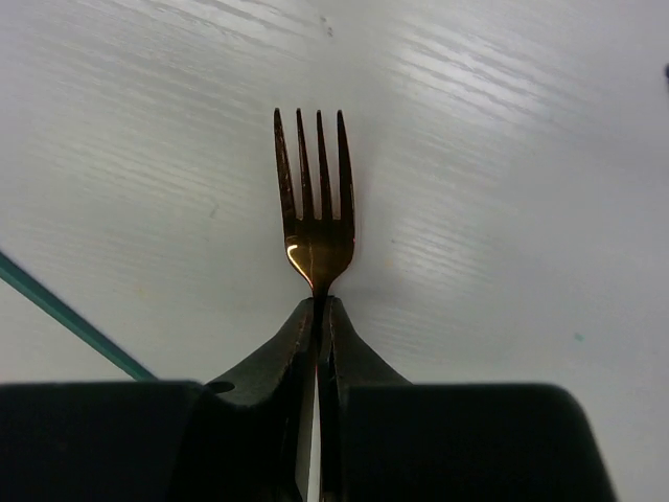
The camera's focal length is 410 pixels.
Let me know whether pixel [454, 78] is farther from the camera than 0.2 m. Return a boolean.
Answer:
false
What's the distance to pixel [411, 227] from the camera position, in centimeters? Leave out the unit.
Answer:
14.3
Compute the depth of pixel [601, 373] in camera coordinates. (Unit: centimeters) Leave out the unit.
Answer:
17.0
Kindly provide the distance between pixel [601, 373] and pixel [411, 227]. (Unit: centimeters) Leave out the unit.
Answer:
10.6
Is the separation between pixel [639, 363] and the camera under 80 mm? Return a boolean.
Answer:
false
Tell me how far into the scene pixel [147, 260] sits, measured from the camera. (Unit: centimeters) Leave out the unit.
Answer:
15.1
